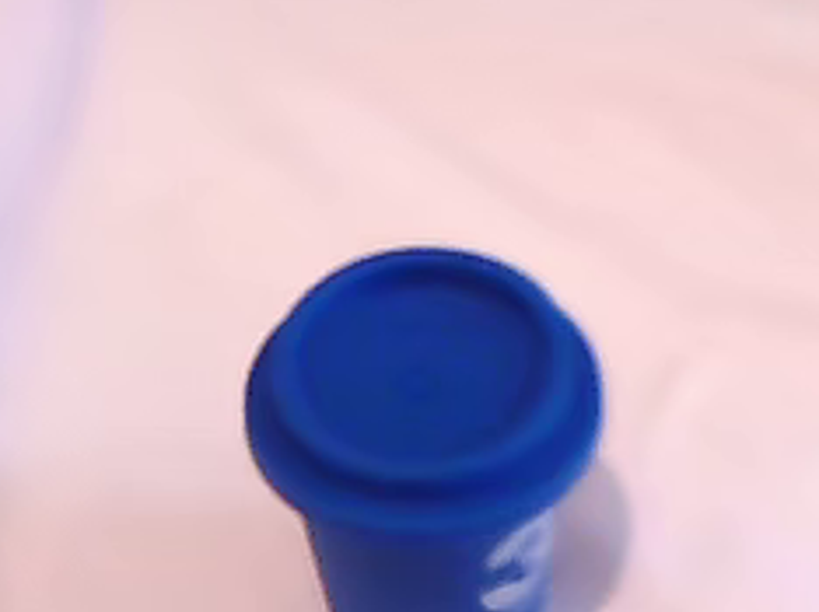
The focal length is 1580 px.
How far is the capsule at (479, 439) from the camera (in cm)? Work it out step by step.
Actual span ≈ 2.9 cm
Endpoints: (306, 526), (600, 379)
Span in pixels = √((600 - 306)² + (526 - 379)²) = 329 px
Distance = focal length · actual span / span in pixels = 1580 · 2.9 / 329 = 13.9 cm
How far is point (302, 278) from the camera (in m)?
0.218
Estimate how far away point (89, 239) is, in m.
0.222
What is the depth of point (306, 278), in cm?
21.8
